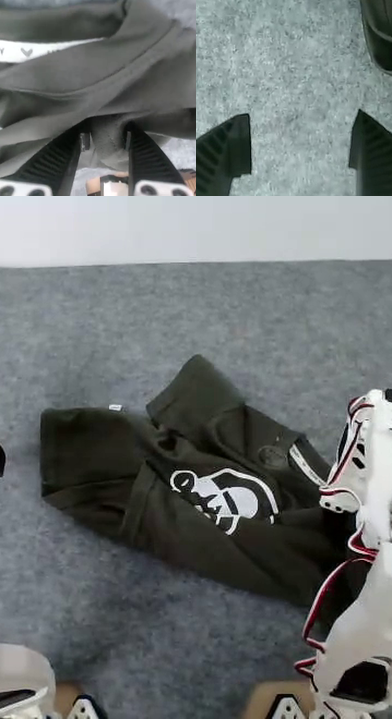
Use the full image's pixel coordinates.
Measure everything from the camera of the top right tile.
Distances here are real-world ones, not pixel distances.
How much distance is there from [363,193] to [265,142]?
127 millimetres

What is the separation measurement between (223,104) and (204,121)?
15mm

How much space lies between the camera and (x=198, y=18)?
19.8 centimetres

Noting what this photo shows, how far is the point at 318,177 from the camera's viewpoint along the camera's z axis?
0.740 feet

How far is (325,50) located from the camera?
0.668 ft

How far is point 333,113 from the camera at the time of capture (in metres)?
0.214

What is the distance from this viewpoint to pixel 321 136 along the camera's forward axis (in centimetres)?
21.8

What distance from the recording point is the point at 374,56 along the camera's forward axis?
7.86 inches

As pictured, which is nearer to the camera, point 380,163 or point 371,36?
point 380,163

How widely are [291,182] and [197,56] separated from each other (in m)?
0.089

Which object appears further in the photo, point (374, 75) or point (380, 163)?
point (374, 75)

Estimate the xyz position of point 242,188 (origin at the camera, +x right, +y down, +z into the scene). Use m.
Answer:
(-0.030, 0.052, 0.229)

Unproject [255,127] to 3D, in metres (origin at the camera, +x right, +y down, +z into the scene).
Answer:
(-0.021, 0.016, 0.217)

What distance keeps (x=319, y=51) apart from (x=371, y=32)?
28 millimetres

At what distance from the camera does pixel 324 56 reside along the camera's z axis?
20.5 centimetres

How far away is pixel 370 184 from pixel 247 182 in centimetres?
13.8

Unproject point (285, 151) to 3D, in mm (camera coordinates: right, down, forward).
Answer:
(-5, 30, 221)

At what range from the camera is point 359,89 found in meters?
0.210

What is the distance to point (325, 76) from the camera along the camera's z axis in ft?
0.683

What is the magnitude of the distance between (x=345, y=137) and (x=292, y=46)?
0.058m
